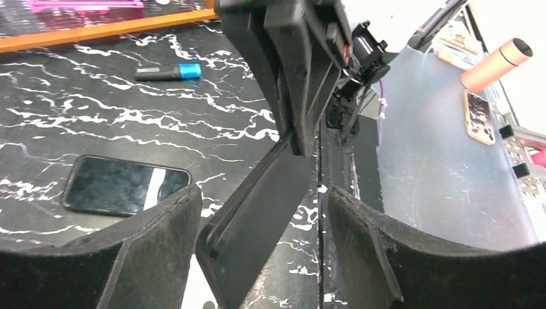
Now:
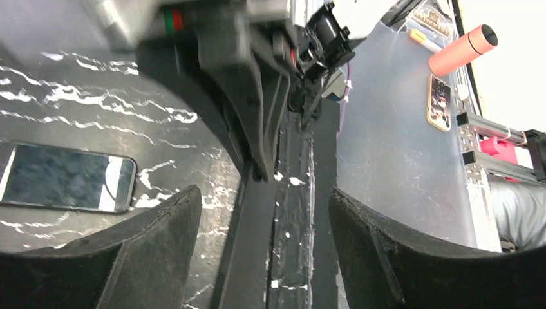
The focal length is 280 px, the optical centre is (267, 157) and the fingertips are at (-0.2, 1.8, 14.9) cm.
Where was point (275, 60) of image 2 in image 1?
[328, 46]
